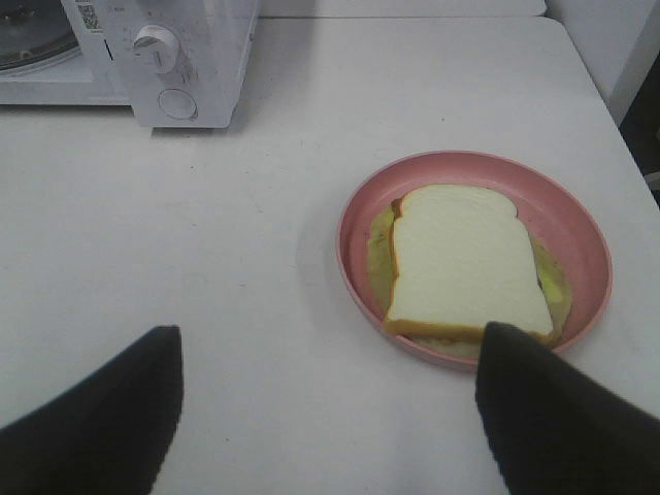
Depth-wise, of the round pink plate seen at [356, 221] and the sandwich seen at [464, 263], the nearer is the sandwich.
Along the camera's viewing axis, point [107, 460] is 82 millimeters out.
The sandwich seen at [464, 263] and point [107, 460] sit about 313 millimeters from each other.
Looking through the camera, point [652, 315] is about 389 millimeters away.
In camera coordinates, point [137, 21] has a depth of 435 millimeters.
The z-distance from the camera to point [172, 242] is 445 millimeters.
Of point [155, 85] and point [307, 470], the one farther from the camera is point [155, 85].
